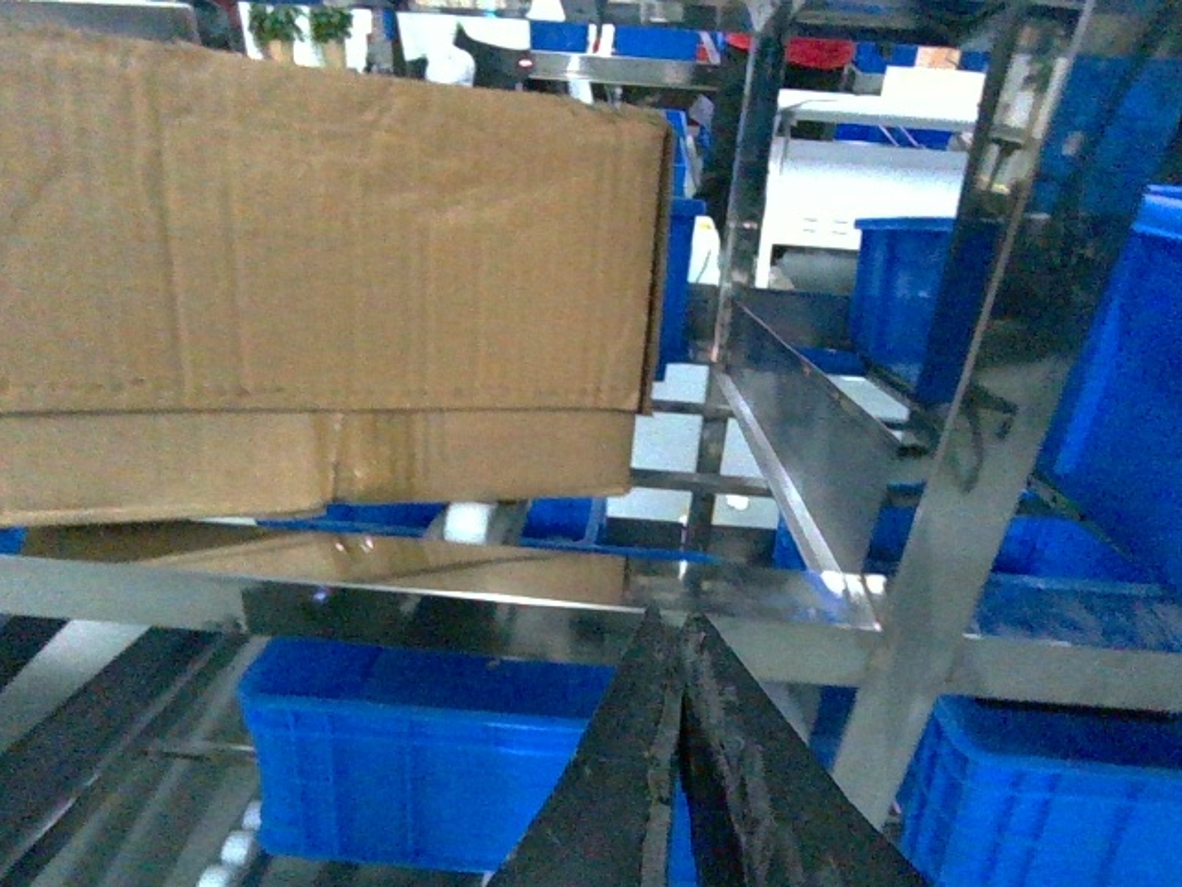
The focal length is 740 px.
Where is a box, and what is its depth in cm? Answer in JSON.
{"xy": [292, 294], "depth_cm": 32.4}
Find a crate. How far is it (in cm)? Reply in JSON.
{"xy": [1024, 795], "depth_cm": 56.0}
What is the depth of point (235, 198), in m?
0.31
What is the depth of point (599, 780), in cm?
6.7
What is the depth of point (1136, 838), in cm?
56.9
